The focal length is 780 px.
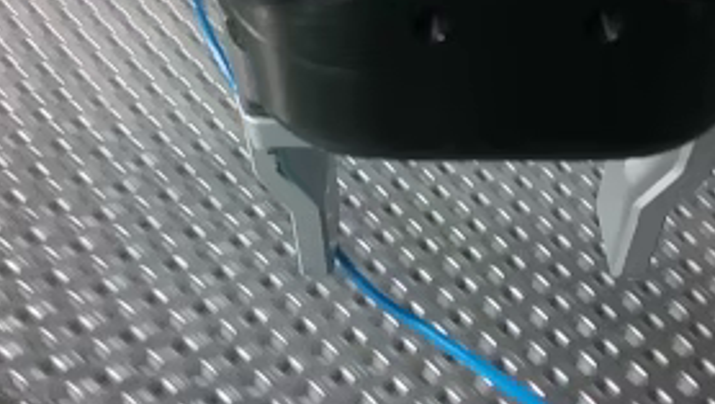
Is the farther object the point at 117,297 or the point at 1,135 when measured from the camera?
the point at 1,135

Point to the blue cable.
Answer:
(425, 328)

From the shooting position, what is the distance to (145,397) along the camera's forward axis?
0.279 m

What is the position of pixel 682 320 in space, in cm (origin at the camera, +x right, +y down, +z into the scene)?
(13.9, 5.1, 32.6)

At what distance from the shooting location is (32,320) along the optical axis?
301mm

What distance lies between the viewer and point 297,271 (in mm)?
333

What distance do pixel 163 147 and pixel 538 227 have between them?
186mm

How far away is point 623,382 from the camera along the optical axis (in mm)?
298

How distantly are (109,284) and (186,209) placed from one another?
2.08 inches

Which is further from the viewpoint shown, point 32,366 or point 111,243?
point 111,243

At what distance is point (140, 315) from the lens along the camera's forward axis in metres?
0.307

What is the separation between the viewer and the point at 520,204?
0.379 meters

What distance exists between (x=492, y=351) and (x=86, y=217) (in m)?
0.183

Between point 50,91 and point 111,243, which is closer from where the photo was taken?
point 111,243

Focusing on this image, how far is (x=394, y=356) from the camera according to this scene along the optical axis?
0.300m

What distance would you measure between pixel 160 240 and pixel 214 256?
24 mm

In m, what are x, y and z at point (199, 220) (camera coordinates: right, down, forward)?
(-0.069, 0.008, 0.350)

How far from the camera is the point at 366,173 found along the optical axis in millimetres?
386
